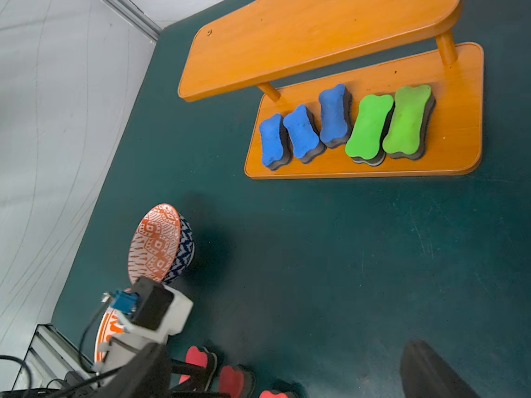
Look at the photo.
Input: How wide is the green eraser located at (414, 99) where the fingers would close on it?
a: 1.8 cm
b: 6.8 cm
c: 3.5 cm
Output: c
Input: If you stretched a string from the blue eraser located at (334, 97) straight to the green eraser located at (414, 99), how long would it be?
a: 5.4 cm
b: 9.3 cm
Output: b
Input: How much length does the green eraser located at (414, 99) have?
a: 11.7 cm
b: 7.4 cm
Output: b
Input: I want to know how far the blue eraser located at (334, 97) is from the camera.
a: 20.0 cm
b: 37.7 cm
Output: b
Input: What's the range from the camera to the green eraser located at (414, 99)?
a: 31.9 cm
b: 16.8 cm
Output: a
